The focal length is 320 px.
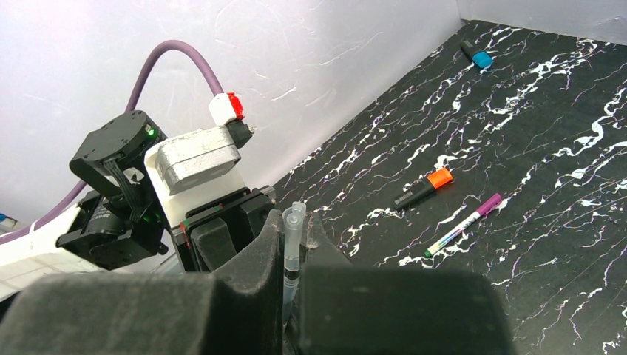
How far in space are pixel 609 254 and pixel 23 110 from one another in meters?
0.84

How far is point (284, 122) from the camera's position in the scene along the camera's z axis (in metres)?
0.71

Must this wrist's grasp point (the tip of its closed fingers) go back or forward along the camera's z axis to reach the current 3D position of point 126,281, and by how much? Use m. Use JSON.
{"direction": "back", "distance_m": 0.116}

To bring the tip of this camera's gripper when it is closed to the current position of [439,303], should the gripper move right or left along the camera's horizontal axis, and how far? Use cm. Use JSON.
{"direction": "right", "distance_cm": 2.1}

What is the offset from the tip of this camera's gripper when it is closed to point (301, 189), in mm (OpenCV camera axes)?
(-20, 2, 546)

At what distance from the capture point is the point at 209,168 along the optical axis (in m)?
0.18

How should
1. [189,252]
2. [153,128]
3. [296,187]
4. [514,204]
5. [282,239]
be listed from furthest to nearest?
[296,187] > [514,204] > [153,128] > [189,252] > [282,239]

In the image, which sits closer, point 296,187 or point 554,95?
point 554,95

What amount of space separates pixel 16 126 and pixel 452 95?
0.77m

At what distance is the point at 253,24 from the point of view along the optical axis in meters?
0.59

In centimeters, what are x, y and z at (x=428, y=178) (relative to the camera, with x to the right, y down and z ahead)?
(19.5, -0.4, 54.4)

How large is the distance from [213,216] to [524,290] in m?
0.39

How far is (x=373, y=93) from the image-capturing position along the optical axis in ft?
2.49

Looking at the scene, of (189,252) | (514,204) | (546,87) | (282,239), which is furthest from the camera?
(546,87)

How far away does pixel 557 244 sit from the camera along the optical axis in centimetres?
40.7

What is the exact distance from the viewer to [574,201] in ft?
1.40

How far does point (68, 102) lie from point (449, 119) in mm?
671

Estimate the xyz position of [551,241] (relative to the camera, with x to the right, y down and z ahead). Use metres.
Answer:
(0.309, 0.079, 0.411)

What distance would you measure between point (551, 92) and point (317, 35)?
1.435 ft

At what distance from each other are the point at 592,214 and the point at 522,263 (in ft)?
0.36

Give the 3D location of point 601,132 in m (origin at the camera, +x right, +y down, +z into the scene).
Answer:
(0.420, -0.070, 0.463)

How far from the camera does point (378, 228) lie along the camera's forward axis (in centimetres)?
54.6

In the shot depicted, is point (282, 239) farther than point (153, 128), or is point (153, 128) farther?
point (153, 128)

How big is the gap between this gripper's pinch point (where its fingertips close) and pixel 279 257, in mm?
56

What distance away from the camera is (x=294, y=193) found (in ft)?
2.29

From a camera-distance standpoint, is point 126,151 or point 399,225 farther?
point 399,225

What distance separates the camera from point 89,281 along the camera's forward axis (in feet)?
0.11
